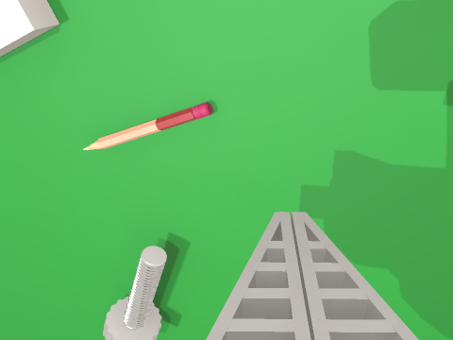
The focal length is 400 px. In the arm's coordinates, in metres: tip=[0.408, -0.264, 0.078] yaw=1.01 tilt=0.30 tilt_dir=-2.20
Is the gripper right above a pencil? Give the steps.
Pencil: at (153, 127)
Spot straight below the gripper: (334, 107)
Error right in the image: about -0.117 m
Error up in the image: about -0.025 m
Image right, in the arm's axes = (cos(yaw), sin(yaw)) = (cos(1.01), sin(1.01)) = (0.532, 0.847)
Image up, in the arm's axes = (-sin(yaw), cos(yaw)) = (-0.847, 0.532)
Move = error right * image right + error up * image up = -0.117 * (0.532, 0.847) + (-0.025) * (-0.847, 0.532) = (-0.041, -0.112) m
Goal = tip + move = (0.408, -0.264) + (-0.041, -0.112) = (0.367, -0.376) m
Distance to move = sqrt((-0.041)^2 + (-0.112)^2) = 0.119 m
Lined up (within 0.02 m)? 0.119 >= 0.02, so no
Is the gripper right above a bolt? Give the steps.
Bolt: at (139, 302)
Spot straight below the gripper: (334, 107)
Error right in the image: about -0.133 m
Error up in the image: about -0.170 m
Image right, in the arm's axes = (cos(yaw), sin(yaw)) = (cos(1.01), sin(1.01)) = (0.532, 0.847)
Image up, in the arm's axes = (-sin(yaw), cos(yaw)) = (-0.847, 0.532)
Move = error right * image right + error up * image up = -0.133 * (0.532, 0.847) + (-0.170) * (-0.847, 0.532) = (0.073, -0.203) m
Goal = tip + move = (0.408, -0.264) + (0.073, -0.203) = (0.481, -0.467) m
Distance to move = sqrt(0.073^2 + (-0.203)^2) = 0.216 m
Lined up (within 0.02 m)? 0.216 >= 0.02, so no
